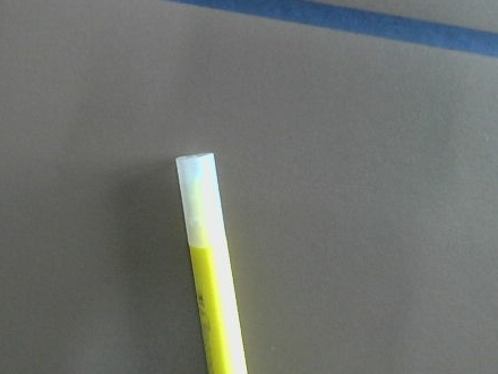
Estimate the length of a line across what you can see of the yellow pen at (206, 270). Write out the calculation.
Actual size: about 1.5 cm
Opposite edges: (194, 272), (229, 267)
Apparent size = sqrt((229 - 194)^2 + (272 - 267)^2) = 35 px
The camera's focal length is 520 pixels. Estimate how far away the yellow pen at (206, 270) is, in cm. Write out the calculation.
Distance = focal length * actual size / apparent size = 520 * 1.5 / 35 = 22.3 cm
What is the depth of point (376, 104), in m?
0.221
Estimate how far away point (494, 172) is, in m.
0.221
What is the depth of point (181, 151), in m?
0.221
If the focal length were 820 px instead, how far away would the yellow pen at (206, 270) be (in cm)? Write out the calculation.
Distance = focal length * actual size / apparent size = 820 * 1.5 / 35 = 35.1 cm
